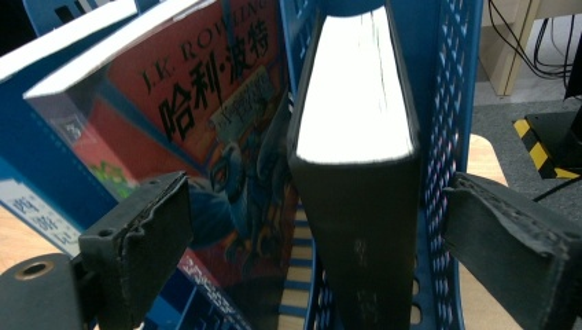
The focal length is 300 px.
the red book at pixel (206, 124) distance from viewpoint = 0.16 meters
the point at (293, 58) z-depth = 0.15 meters
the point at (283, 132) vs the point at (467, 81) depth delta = 0.14 meters
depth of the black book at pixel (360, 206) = 0.09 meters
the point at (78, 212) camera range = 0.15 meters
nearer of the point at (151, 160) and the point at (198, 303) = the point at (151, 160)
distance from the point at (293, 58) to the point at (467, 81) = 0.08 meters
